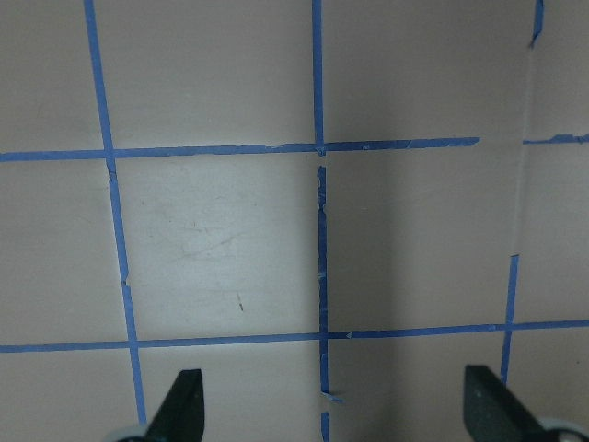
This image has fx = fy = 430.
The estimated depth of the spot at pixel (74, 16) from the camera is 450 millimetres.
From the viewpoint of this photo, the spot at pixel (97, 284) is 519 millimetres away.
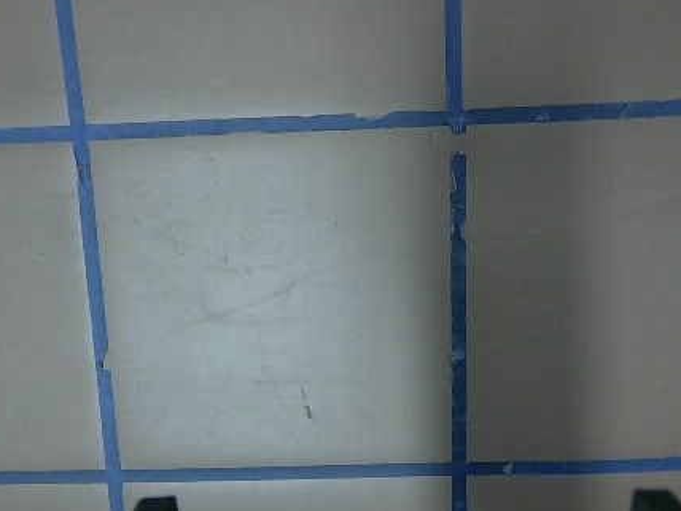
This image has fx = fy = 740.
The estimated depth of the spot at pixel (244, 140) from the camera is 469 millimetres.
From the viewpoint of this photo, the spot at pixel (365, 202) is 474 millimetres away.
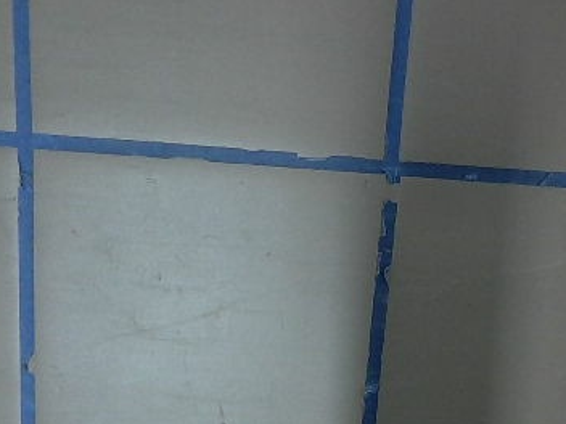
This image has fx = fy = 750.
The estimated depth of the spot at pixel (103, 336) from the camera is 519 millimetres.
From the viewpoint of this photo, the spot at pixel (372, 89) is 489 millimetres away.
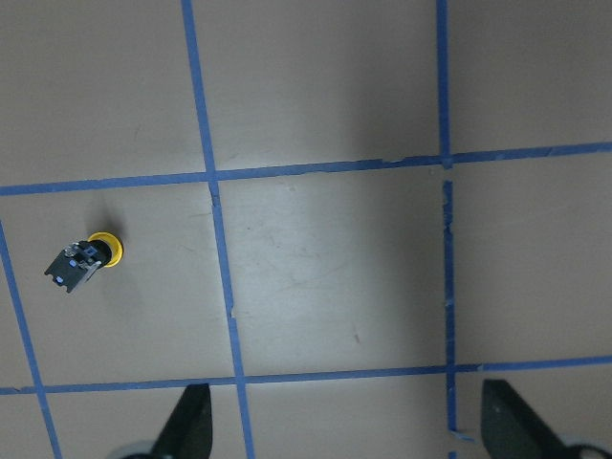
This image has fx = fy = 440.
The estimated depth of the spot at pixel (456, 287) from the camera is 480 millimetres.
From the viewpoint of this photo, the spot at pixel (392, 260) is 475 millimetres away.
